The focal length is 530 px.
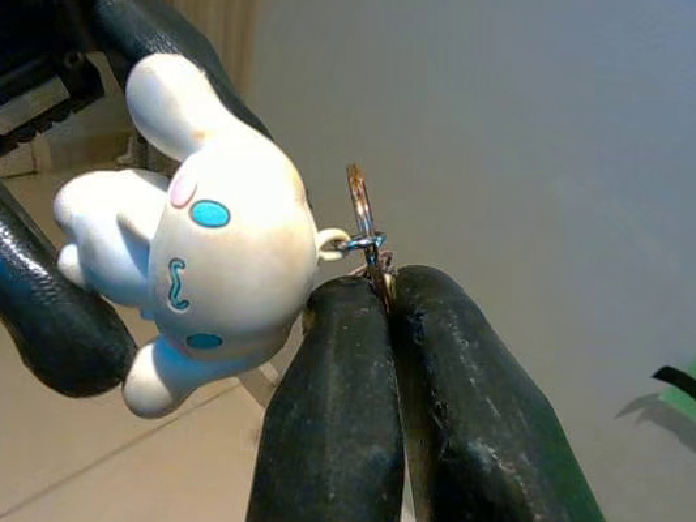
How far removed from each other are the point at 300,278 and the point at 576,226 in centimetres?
44.2

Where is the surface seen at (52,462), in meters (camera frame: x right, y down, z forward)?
(-0.467, 0.319, 0.840)

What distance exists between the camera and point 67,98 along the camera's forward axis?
0.451 ft

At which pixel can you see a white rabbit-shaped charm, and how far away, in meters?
(208, 255), 0.081 meters

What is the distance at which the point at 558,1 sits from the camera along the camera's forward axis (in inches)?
16.75

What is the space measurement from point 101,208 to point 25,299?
20 millimetres

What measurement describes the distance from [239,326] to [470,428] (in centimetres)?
4.1

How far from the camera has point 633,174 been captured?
0.42 metres

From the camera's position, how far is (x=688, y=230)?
40.7 cm

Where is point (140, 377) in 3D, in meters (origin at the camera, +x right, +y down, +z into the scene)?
(-0.037, 0.021, 0.094)

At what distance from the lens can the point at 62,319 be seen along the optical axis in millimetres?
91

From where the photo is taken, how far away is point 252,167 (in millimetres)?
86

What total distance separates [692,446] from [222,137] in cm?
50.8

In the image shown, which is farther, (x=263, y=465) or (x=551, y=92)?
(x=551, y=92)

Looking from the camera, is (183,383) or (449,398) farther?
(183,383)

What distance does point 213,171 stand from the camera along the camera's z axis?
0.08m

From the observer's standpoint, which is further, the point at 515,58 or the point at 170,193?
the point at 515,58

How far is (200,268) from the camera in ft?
0.27

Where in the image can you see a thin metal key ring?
(362, 222)
